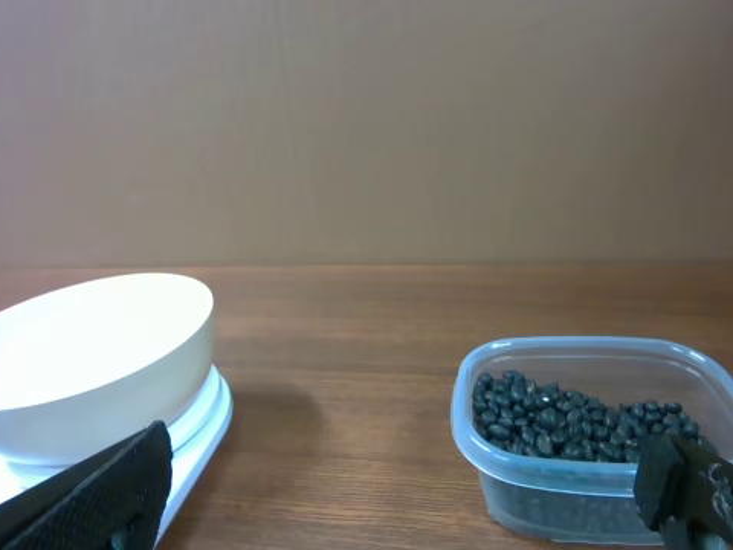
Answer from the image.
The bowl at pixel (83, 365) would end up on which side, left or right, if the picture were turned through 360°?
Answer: Left
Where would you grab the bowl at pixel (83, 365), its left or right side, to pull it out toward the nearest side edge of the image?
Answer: Left
